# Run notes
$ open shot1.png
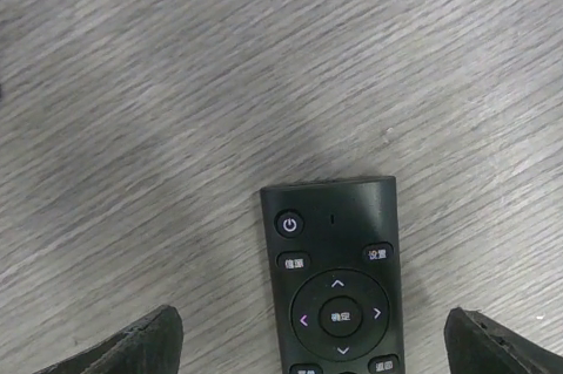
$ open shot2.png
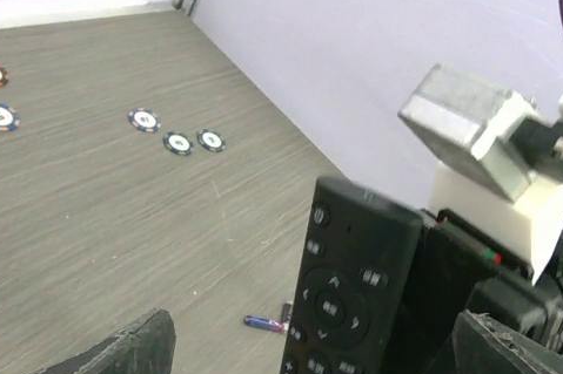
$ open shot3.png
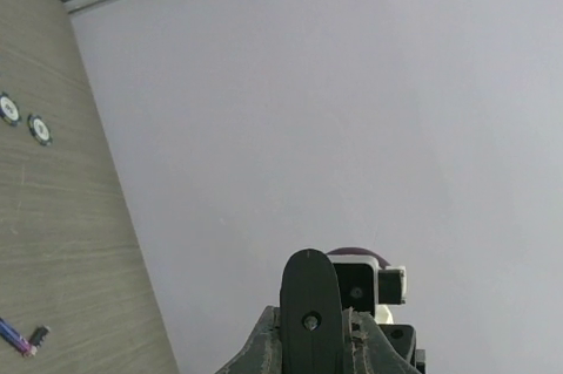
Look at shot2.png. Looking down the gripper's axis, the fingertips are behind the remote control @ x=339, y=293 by 2 centimetres.
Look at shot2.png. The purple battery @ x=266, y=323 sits 44 centimetres from the gripper's fingertips.
